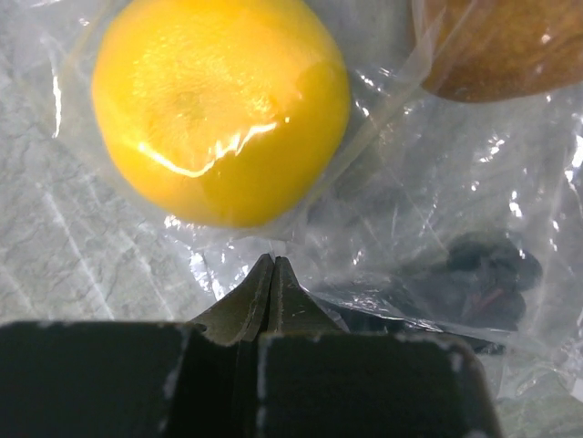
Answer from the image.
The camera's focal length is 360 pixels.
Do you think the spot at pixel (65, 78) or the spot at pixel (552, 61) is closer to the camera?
the spot at pixel (552, 61)
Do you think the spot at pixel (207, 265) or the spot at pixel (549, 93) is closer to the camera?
the spot at pixel (549, 93)
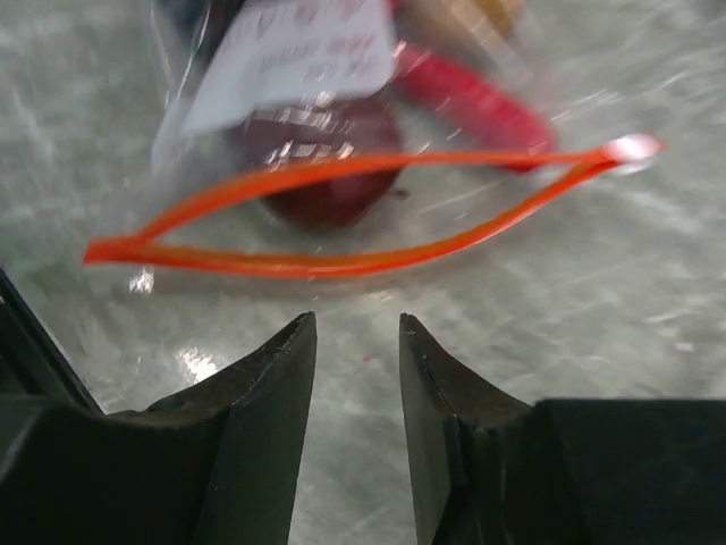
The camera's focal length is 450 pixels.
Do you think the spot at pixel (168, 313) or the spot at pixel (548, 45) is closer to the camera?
the spot at pixel (168, 313)
